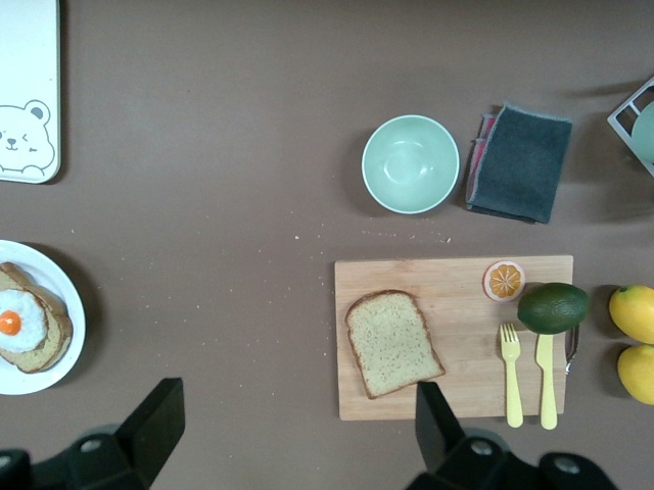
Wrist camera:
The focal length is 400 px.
In this picture, how far from the camera is the spot at pixel 77,408? [centimeters]

59.9 centimeters or so.

i need the depth for the spot at pixel 84,329
[centimeters]

54.8 centimeters, roughly.

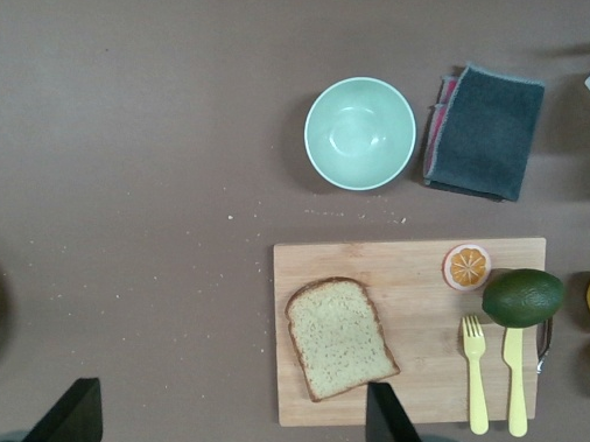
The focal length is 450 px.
In this picture, how far from the camera is the spot at pixel 259,137? [centimeters]

54.0 centimeters or so.

i need the depth for the spot at pixel 138,283
[centimeters]

55.7 centimeters, roughly.

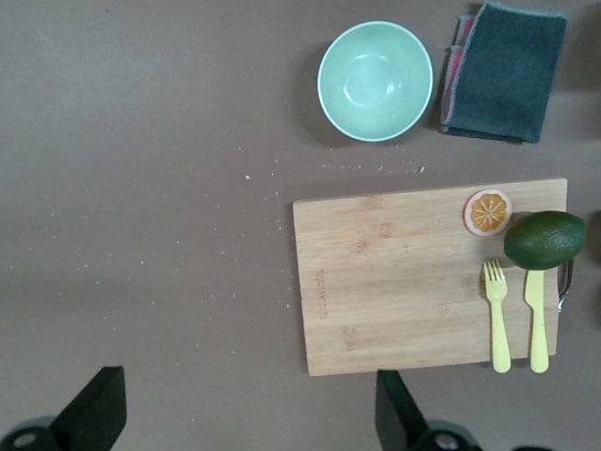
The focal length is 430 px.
In this picture, how far from the camera is the spot at pixel 555,234? [centimeters]

46.5 centimeters or so.

i need the depth for the spot at pixel 495,224
[centimeters]

52.1 centimeters, roughly.

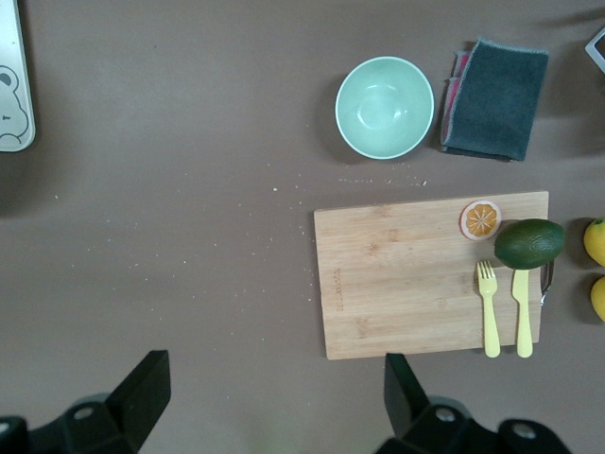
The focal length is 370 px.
In this picture, how far from the camera is the spot at pixel 223,164? [centimeters]

51.5 centimeters or so.

i need the depth for the spot at pixel 475,181
[centimeters]

51.4 centimeters, roughly.

